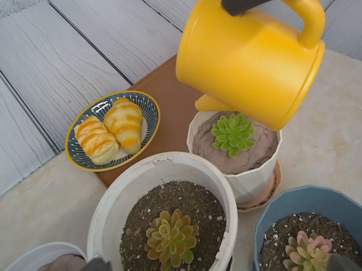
- the white faceted pot @ [253, 182] separation from fingertips (centimeters): 23.0
- the large white pot @ [102, 228] depth along approach from the fingertips (centimeters): 12.7
- lateral correction for the large white pot @ [102, 228]: left
- the blue pot @ [338, 199] from gripper fingertips (centimeters): 22.7
- the green succulent @ [232, 134] sideways distance from gripper (centimeters): right: 3.0
